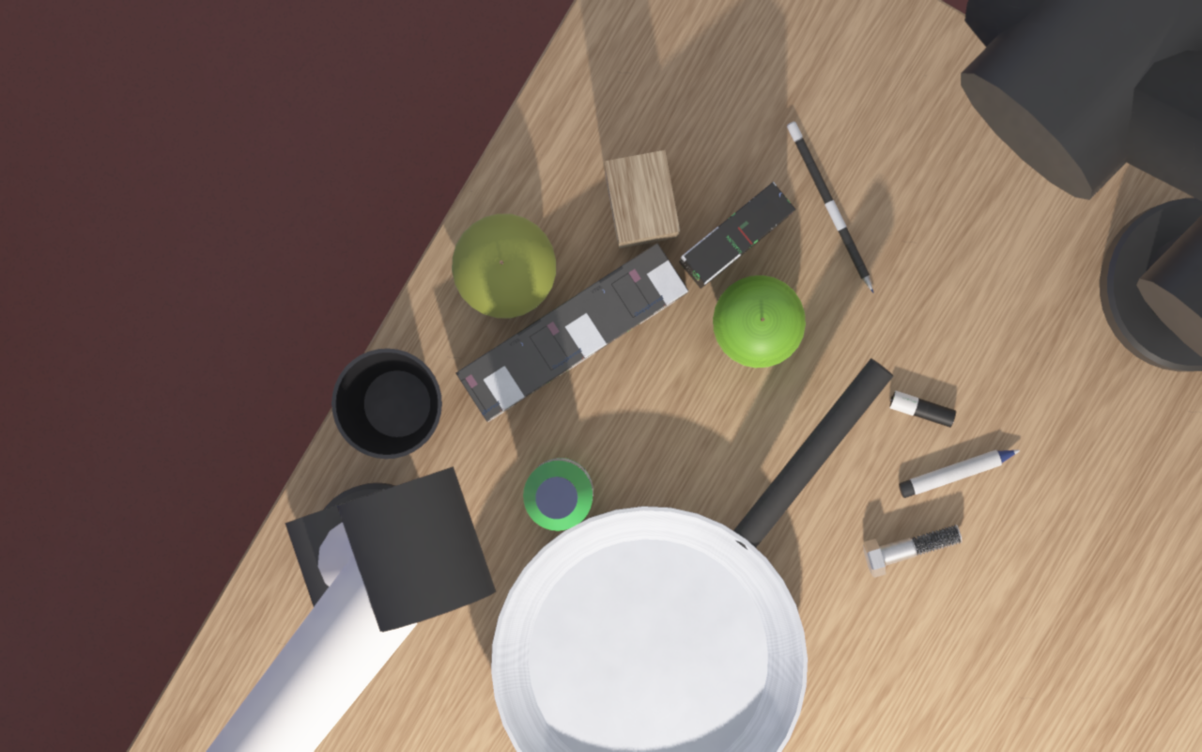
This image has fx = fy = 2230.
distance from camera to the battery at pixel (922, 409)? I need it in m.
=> 1.72 m
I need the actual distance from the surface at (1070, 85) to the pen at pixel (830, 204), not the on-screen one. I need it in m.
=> 0.53 m
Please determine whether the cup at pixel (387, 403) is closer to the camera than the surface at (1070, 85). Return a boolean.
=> false
